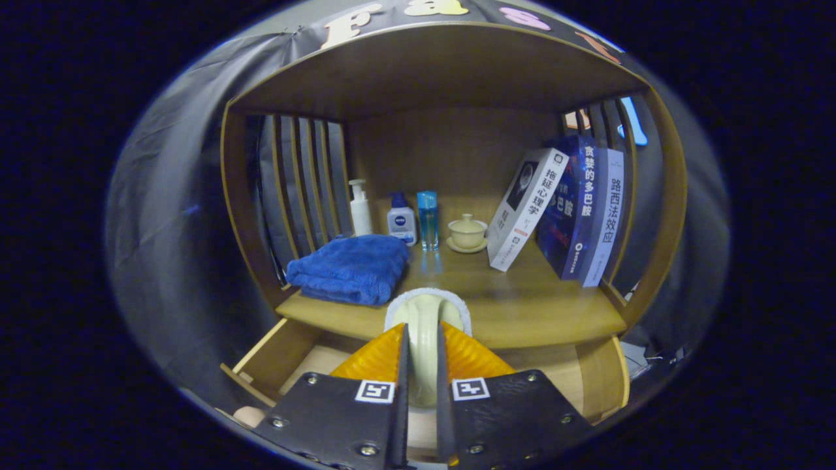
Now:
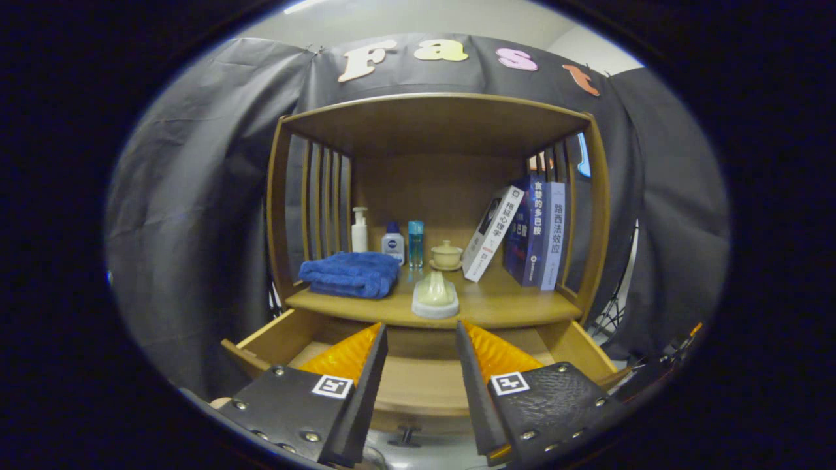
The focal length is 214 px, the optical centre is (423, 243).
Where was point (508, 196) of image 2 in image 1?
[548, 161]
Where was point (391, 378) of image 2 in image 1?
hidden
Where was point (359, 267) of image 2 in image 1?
[351, 267]
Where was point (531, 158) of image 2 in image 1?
[570, 114]
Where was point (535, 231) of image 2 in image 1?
[584, 211]
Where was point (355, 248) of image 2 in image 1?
[357, 227]
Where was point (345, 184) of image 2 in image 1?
[338, 154]
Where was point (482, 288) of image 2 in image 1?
[512, 283]
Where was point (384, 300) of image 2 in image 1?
[385, 308]
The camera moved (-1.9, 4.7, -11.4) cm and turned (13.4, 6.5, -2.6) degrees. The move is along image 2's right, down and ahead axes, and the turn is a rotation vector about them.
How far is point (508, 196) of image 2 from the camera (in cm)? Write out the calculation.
Match in image 1: (548, 161)
Lens distortion: too large to triangulate
Estimated depth ≈ 42.0 cm
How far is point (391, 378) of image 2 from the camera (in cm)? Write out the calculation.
Match in image 1: hidden, so can't triangulate
Estimated depth ≈ 29.1 cm
